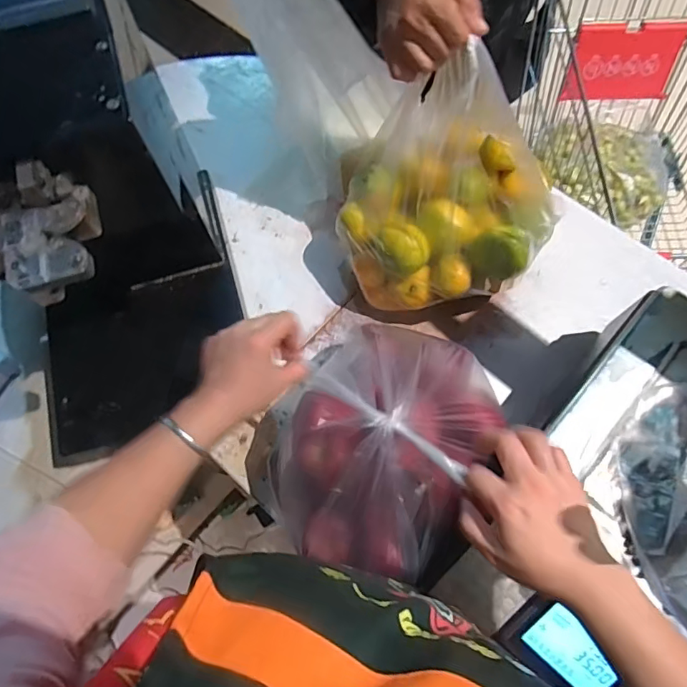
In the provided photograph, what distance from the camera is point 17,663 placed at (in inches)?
10.66

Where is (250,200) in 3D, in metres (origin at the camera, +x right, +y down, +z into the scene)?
(-0.142, -0.219, 0.781)

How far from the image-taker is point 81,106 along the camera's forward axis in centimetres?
36.7

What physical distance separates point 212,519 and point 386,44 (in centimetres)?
112.1

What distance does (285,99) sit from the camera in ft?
2.039

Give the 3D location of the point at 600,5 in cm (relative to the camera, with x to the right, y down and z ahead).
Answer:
(50.0, -65.9, 99.9)

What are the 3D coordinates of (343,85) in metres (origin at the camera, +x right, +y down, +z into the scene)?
(0.000, -0.298, 0.593)

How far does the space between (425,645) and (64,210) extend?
0.381 metres

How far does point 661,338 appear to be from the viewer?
52.3 cm

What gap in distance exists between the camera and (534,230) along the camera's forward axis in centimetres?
57.1

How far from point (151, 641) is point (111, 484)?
20.0 cm

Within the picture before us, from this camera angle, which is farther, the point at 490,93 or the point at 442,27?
the point at 490,93

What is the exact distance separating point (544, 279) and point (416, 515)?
1.291ft

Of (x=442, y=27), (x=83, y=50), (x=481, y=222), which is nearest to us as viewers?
(x=83, y=50)

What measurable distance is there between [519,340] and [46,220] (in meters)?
0.563

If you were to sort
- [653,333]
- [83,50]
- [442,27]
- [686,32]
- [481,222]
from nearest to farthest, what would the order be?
1. [83,50]
2. [442,27]
3. [653,333]
4. [481,222]
5. [686,32]

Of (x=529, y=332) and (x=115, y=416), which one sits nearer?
(x=115, y=416)

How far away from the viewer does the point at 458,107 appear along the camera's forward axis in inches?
19.89

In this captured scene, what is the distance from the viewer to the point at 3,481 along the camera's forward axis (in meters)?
0.638

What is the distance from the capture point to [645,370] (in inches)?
20.42

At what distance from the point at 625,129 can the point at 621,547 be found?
102.3 centimetres

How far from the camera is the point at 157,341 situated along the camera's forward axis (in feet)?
2.097

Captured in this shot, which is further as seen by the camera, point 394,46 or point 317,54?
point 317,54
